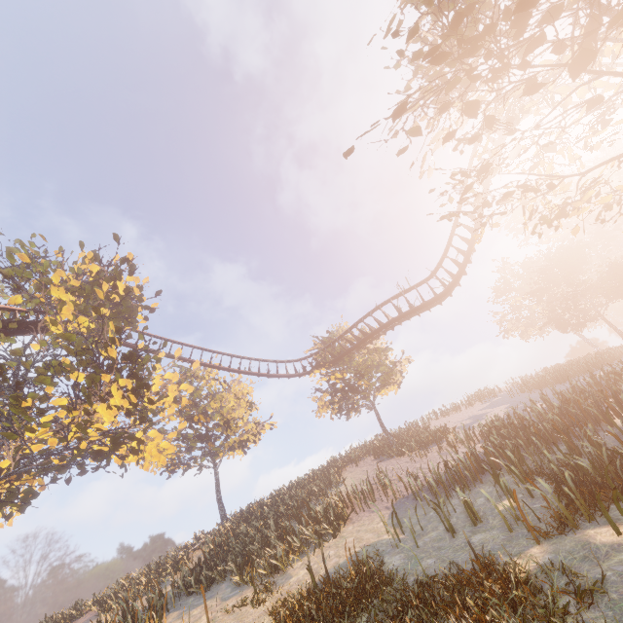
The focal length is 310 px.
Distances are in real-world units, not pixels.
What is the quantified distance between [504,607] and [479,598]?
35 centimetres

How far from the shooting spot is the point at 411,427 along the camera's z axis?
30.7 metres

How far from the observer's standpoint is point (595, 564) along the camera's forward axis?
5055 millimetres

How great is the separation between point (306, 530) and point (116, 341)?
449 inches

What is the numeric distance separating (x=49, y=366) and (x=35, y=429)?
116 inches

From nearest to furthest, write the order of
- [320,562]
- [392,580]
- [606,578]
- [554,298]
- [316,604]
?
[606,578], [392,580], [316,604], [320,562], [554,298]

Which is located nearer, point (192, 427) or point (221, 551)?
point (221, 551)

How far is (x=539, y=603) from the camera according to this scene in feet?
15.2

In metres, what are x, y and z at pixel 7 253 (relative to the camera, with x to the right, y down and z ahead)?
(-15.08, -2.87, 15.45)

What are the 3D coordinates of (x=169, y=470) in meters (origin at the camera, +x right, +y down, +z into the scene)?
(-12.25, 13.76, 26.94)

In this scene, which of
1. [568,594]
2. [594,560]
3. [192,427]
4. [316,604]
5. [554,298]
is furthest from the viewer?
[554,298]

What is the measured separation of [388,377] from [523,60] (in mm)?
22508

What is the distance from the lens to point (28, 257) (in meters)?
15.2

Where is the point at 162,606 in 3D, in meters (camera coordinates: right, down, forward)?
(-6.25, 12.35, 13.02)

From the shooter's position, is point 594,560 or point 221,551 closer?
point 594,560

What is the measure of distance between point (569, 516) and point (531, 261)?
1761 inches

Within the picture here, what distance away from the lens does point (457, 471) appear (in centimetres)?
1226

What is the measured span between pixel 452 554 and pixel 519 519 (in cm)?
184

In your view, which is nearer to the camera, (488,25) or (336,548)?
(488,25)

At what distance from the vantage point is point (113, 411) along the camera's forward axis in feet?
46.2

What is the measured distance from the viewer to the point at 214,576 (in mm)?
13750

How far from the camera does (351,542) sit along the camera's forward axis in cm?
1141

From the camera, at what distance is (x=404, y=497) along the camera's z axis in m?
13.7
